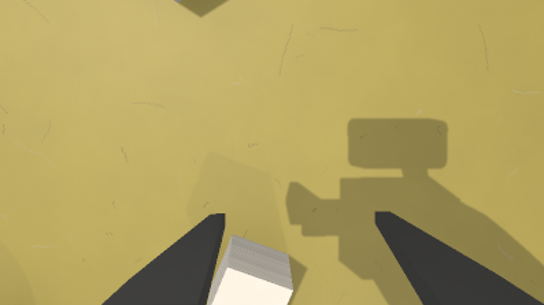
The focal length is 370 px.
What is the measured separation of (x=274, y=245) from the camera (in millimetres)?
250

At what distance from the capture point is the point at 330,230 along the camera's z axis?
0.249 metres

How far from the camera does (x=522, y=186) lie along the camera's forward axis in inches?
9.66

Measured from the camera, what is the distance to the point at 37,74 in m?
0.219

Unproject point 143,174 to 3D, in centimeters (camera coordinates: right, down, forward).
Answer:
(-8.1, 1.3, 23.6)

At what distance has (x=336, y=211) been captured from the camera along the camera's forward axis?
0.806 ft

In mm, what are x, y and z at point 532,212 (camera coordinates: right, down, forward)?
(173, 39, 250)

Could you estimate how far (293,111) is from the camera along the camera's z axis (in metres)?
0.229

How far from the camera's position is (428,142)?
236mm

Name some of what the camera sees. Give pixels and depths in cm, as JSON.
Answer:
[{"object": "cube", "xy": [248, 290], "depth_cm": 21.3}]

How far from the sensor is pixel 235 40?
0.712 ft
